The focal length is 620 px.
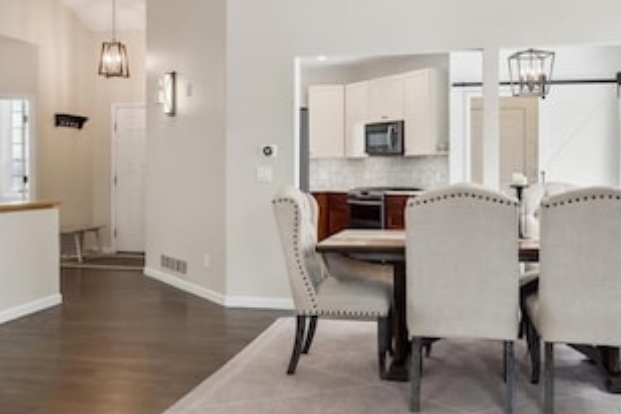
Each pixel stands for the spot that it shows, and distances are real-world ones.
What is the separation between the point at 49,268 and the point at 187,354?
7.09 feet

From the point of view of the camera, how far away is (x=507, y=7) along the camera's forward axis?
4705mm

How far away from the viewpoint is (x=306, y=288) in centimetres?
341

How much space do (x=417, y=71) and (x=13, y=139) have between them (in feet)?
20.1

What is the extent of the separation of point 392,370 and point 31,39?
6161mm

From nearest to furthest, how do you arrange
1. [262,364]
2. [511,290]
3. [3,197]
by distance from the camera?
[511,290], [262,364], [3,197]

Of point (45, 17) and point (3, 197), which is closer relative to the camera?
point (45, 17)

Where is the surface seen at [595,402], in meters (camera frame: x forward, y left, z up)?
(3.04, -1.40, -0.95)

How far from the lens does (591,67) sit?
263 inches

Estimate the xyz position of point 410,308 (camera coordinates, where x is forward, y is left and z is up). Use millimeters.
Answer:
(2953, -482, -476)

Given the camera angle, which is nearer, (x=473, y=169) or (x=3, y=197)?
(x=473, y=169)

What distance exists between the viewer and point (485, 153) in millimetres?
4793

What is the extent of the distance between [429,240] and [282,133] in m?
2.52

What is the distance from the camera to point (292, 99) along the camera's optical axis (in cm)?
511

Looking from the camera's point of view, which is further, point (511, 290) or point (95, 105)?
point (95, 105)

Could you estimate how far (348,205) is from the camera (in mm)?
6699

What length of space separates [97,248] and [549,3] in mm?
6688

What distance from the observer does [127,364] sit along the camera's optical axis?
147 inches

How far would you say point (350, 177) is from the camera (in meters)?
6.98

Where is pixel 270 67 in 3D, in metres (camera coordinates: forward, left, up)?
(5.13, 0.33, 1.18)

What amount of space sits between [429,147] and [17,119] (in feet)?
19.8

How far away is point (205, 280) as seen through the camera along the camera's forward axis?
570 cm

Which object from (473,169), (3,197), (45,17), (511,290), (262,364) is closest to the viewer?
(511,290)
